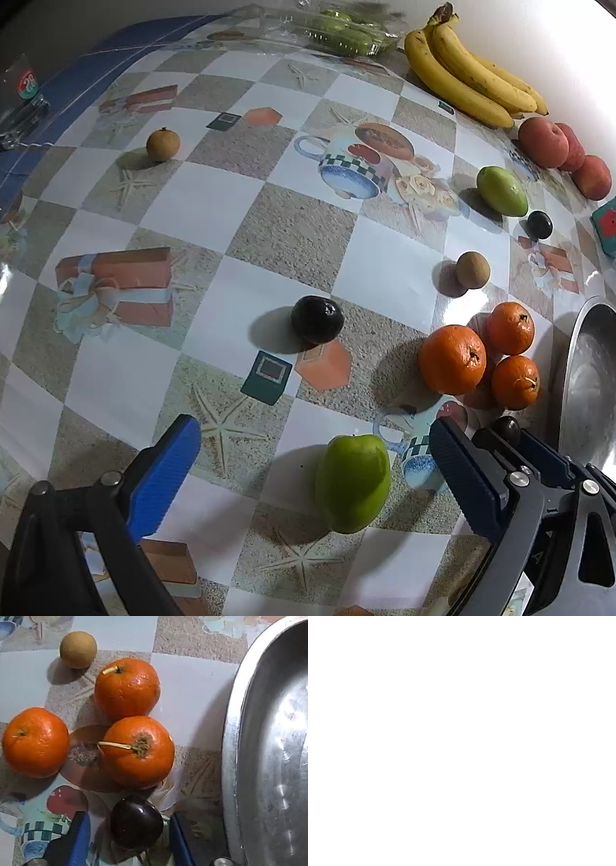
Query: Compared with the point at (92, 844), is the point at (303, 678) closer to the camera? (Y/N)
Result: N
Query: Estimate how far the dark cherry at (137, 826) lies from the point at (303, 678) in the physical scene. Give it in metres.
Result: 0.150
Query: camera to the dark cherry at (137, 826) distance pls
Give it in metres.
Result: 0.117
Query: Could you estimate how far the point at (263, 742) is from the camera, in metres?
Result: 0.139
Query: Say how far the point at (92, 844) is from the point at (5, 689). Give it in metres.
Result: 0.132
